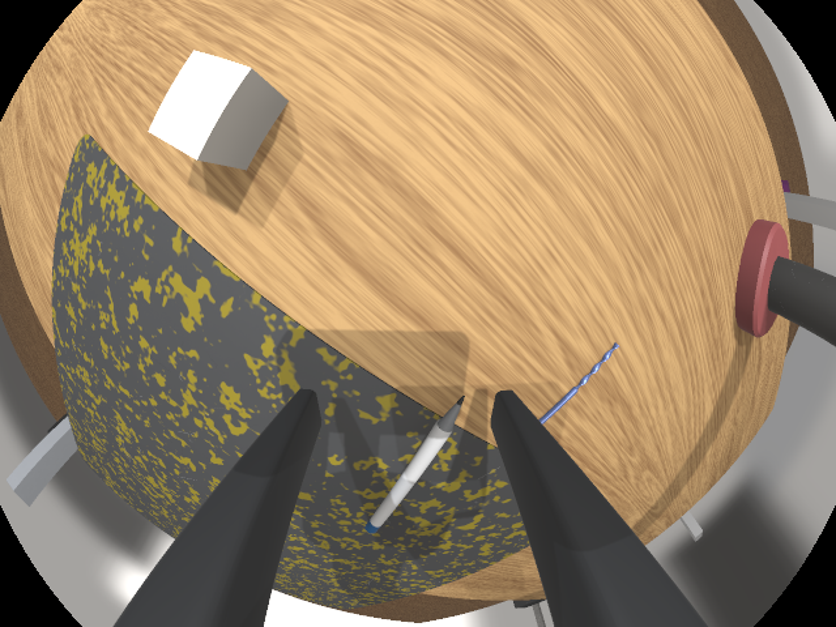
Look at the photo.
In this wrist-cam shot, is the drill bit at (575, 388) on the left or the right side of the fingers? Right
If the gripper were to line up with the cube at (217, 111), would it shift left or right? Left
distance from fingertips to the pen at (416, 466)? 1.8 inches
